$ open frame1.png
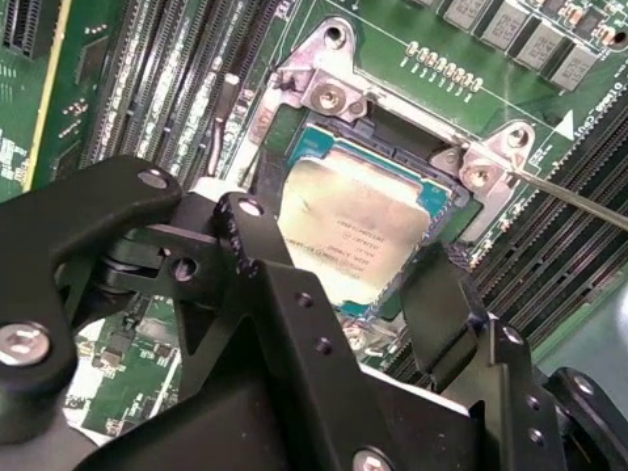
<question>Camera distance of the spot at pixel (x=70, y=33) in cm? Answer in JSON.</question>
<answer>{"estimate_cm": 10}</answer>
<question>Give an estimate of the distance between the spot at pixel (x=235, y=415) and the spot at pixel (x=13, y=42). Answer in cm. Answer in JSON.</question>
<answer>{"estimate_cm": 11}</answer>
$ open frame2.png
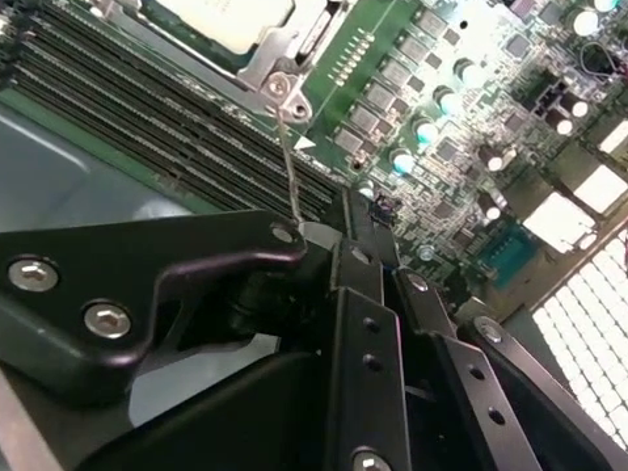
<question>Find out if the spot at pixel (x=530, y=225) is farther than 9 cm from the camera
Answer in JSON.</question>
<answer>{"estimate": true}</answer>
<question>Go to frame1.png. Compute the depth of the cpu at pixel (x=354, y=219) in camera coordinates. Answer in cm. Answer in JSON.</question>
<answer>{"estimate_cm": 15}</answer>
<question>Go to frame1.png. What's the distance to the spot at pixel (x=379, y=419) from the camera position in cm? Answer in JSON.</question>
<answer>{"estimate_cm": 7}</answer>
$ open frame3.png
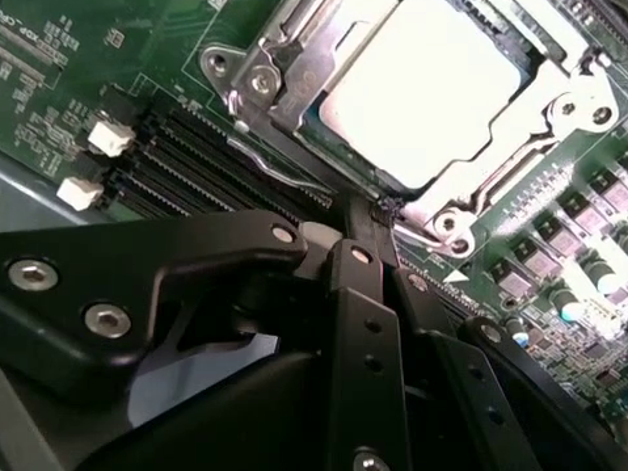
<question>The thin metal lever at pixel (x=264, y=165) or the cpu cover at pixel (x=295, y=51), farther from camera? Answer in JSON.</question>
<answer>{"estimate": "thin metal lever"}</answer>
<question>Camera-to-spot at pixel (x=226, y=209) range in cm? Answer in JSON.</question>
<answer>{"estimate_cm": 16}</answer>
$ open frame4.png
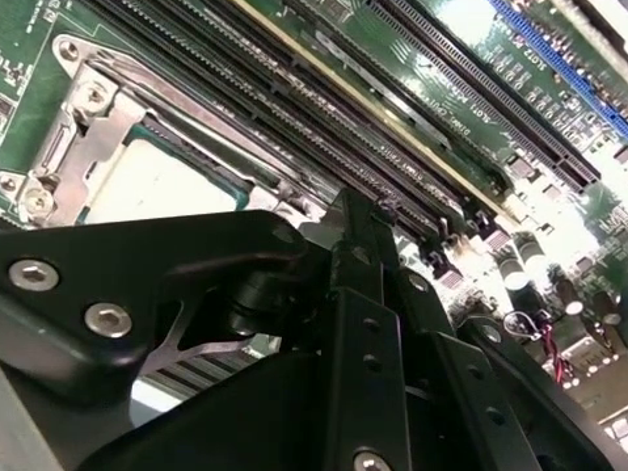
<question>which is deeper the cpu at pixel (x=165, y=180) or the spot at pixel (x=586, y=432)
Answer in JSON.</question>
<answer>{"estimate": "cpu at pixel (x=165, y=180)"}</answer>
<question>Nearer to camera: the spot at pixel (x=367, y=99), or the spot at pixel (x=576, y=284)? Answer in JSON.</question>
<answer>{"estimate": "spot at pixel (x=367, y=99)"}</answer>
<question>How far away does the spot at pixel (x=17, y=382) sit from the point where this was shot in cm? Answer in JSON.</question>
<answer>{"estimate_cm": 7}</answer>
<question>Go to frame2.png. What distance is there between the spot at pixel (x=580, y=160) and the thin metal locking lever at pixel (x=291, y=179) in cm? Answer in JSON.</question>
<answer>{"estimate_cm": 11}</answer>
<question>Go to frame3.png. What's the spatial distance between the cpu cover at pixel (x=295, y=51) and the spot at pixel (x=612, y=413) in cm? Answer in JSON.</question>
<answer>{"estimate_cm": 19}</answer>
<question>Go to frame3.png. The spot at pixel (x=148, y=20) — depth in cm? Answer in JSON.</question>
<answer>{"estimate_cm": 14}</answer>
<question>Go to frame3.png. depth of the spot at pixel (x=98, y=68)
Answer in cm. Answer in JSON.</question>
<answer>{"estimate_cm": 15}</answer>
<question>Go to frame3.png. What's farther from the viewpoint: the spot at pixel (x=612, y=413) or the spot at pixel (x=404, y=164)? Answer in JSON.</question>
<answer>{"estimate": "spot at pixel (x=612, y=413)"}</answer>
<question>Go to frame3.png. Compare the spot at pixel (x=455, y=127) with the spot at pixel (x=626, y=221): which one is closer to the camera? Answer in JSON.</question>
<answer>{"estimate": "spot at pixel (x=455, y=127)"}</answer>
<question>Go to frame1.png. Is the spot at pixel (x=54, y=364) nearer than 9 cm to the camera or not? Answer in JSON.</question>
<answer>{"estimate": true}</answer>
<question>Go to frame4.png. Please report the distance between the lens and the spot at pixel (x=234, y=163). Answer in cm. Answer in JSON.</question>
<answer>{"estimate_cm": 17}</answer>
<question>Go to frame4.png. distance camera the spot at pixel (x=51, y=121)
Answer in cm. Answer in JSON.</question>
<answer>{"estimate_cm": 17}</answer>
